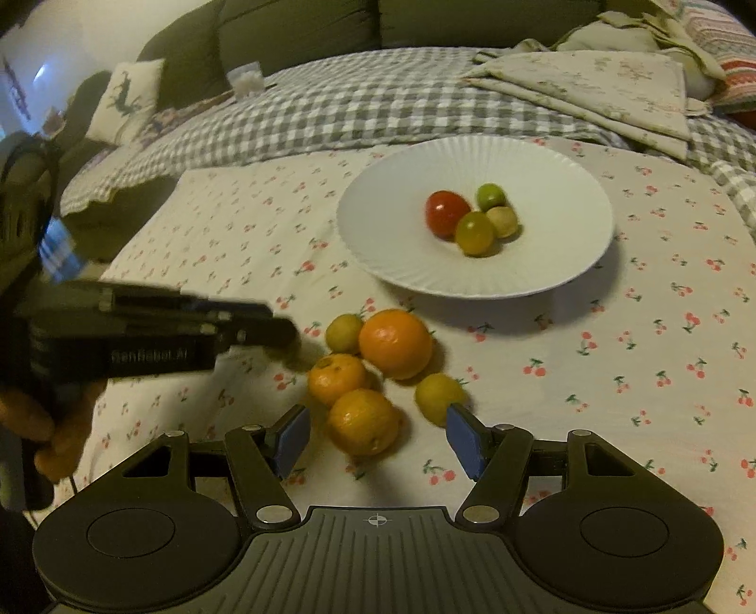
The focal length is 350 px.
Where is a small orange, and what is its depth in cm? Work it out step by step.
Position in the image: (363, 421)
Edge pixels: (338, 399), (389, 448)
Size in the image = √((389 − 338)² + (448 − 399)²) = 71 px
Actual size ≈ 3.7 cm
Depth = focal length × actual size ÷ size in the image = 350 × 3.7 ÷ 71 = 18.2 cm
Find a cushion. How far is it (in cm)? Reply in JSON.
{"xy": [124, 100], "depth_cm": 88.5}
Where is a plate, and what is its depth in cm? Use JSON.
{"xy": [567, 189], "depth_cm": 24.4}
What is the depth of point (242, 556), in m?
0.04
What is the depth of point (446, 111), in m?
0.37
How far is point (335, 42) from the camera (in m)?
0.73
